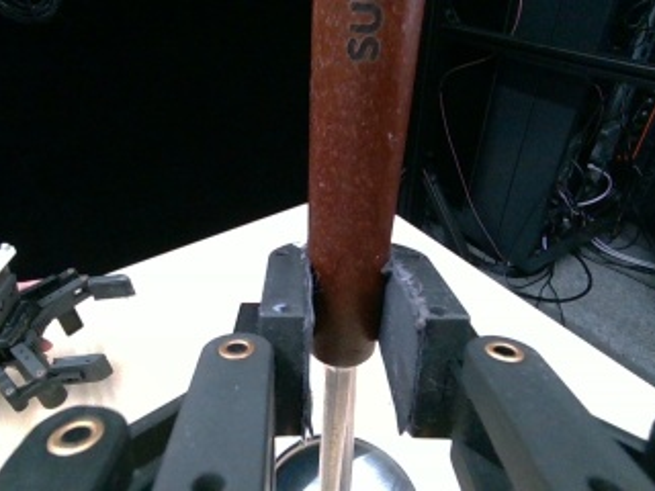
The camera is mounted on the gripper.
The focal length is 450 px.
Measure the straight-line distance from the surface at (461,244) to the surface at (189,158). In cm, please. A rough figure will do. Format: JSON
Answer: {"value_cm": 87}
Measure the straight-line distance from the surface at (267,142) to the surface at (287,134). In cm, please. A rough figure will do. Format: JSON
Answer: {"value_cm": 7}
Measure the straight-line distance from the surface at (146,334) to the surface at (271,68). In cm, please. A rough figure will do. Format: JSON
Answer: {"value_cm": 81}
